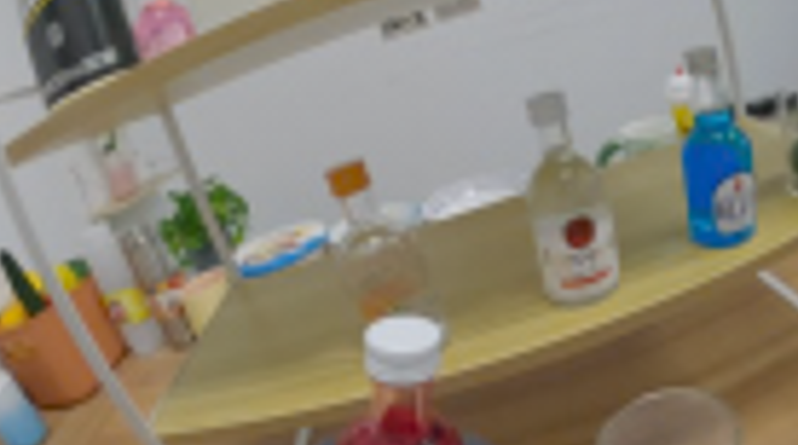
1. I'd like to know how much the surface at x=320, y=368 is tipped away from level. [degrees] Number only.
1
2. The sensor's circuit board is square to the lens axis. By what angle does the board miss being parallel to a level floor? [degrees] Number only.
71
